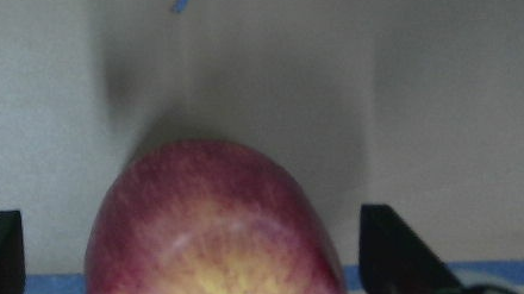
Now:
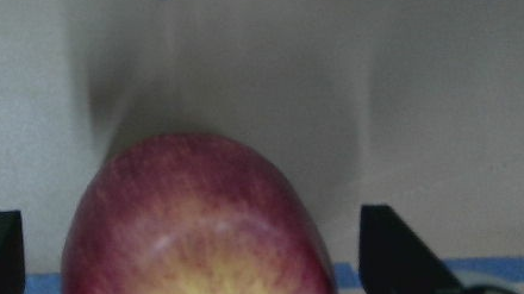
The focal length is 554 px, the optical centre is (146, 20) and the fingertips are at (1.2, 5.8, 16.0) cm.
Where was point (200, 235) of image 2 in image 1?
[216, 234]
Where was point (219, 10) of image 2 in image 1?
[233, 23]
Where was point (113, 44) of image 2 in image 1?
[132, 55]
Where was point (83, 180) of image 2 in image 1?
[104, 184]
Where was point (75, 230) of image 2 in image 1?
[98, 230]
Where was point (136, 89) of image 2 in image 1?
[154, 98]
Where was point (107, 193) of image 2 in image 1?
[128, 195]
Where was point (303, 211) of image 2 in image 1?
[313, 214]
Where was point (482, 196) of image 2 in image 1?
[486, 201]
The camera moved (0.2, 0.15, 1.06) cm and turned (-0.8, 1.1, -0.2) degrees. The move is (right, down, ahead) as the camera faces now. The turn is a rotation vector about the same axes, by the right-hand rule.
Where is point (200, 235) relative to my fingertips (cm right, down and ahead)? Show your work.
In image 1: (216, 234)
Lens distortion: small
With the camera's turn undone = (216, 234) rotated by (0.8, -1.1, 0.2) degrees = (204, 225)
Shift in y = 225 - 235 = -10 px
Pixels from centre = 225 - 20 = 205 px
Depth = (focal length · move down - pixels from centre · move ahead) / shift = (554 · 0.15 - 205 · 1.06) / (-10) = (83.1 - 217.3) / (-10) = -134.2 / (-10) = 13.4 cm
Right of the camera = (x - centre x) · depth / focal length = (200 - 146) · 13.4 / 554 = 1.3 cm
Down from the camera = (y - centre y) · depth / focal length = (235 - 20) · 13.4 / 554 = 5.2 cm
From the fingertips = (right, down, depth) - fingertips = (1.3, 5.2, 13.4) - (1.2, 5.8, 16.0) = (0.1, -0.6, -2.6) cm
Would the fingertips close on that exact spot? maybe
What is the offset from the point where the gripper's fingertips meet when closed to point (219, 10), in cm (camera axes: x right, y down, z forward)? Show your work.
In image 1: (233, 23)
Lens distortion: small
With the camera's turn undone = (233, 23) rotated by (0.8, -1.1, 0.2) degrees = (222, 16)
Shift in y = 16 - 10 = 6 px, too small to triangulate
Depth by eye ≈ 17.9 cm
Right of the camera = (x - centre x) · depth / focal length = (219 - 146) · 17.9 / 554 = 2.4 cm
Down from the camera = (y - centre y) · depth / focal length = (10 - 20) · 17.9 / 554 = -0.3 cm
From the fingertips = (right, down, depth) - fingertips = (2.4, -0.3, 17.9) - (1.2, 5.8, 16.0) = (1.2, -6.1, 1.9) cm
Would the fingertips close on that exact spot? no
